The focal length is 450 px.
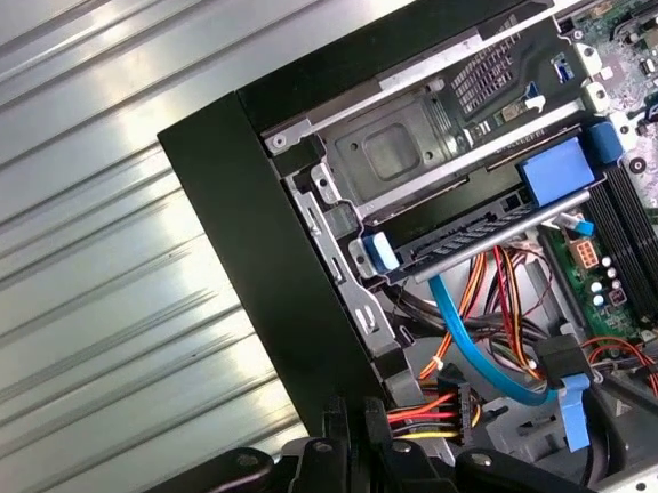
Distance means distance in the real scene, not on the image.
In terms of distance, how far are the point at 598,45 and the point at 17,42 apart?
0.436m

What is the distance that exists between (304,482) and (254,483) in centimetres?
1.1

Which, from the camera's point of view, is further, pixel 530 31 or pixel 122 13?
pixel 122 13

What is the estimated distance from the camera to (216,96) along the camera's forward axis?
1.138 feet

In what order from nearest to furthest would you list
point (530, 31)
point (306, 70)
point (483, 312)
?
1. point (306, 70)
2. point (530, 31)
3. point (483, 312)

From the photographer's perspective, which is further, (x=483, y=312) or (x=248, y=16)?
(x=248, y=16)

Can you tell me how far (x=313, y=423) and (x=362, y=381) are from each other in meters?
0.026

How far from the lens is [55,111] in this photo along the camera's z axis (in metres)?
0.347

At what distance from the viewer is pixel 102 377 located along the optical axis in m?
0.357

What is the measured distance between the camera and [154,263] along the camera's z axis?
1.159 ft

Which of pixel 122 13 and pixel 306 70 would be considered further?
pixel 122 13

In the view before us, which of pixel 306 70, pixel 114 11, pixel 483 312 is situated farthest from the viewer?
pixel 114 11

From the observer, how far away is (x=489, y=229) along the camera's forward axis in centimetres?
20.3

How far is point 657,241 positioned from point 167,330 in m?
0.375

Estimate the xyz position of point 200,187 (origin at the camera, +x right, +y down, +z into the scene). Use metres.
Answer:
(-0.050, -0.023, 0.176)

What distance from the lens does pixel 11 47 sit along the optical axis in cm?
34.2

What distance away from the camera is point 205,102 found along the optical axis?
0.347 meters

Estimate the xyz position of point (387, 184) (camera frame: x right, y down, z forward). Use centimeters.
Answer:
(4.5, -4.7, 34.4)

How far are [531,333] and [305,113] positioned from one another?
0.721 feet

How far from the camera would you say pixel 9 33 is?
0.341m

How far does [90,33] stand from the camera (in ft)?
1.124

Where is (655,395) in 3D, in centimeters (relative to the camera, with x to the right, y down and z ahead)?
(21.6, 9.9, 29.7)

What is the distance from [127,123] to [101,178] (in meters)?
0.047
